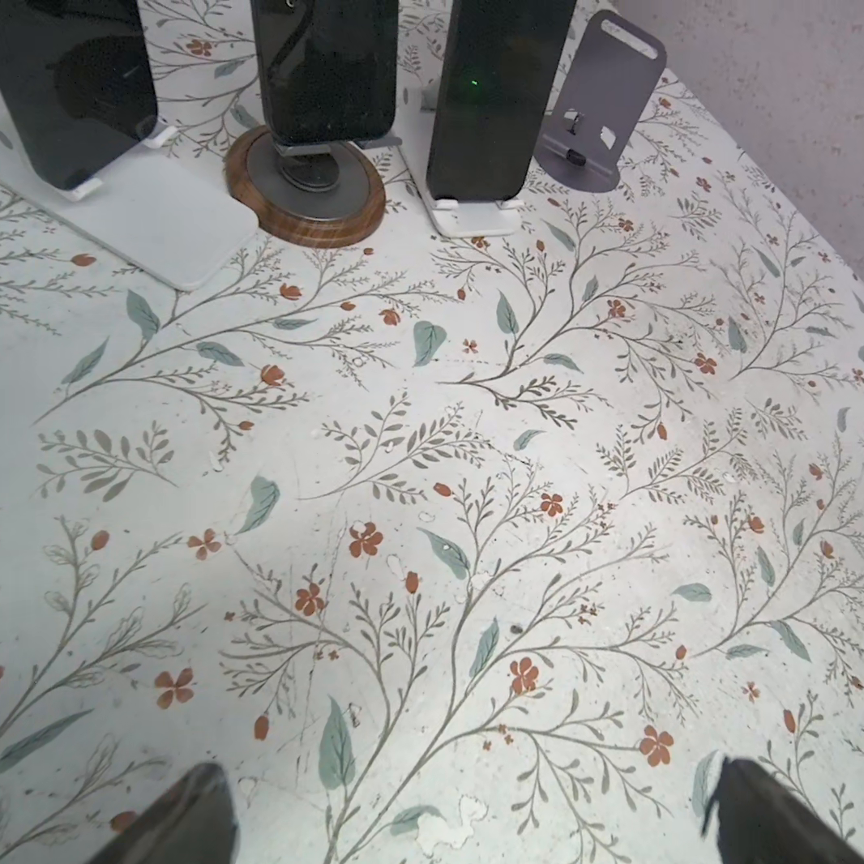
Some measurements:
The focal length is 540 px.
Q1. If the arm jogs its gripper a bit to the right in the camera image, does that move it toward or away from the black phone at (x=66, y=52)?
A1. Away from.

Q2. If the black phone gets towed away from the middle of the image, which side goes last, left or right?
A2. Right.

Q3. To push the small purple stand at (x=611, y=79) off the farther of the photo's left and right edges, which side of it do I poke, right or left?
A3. Right.

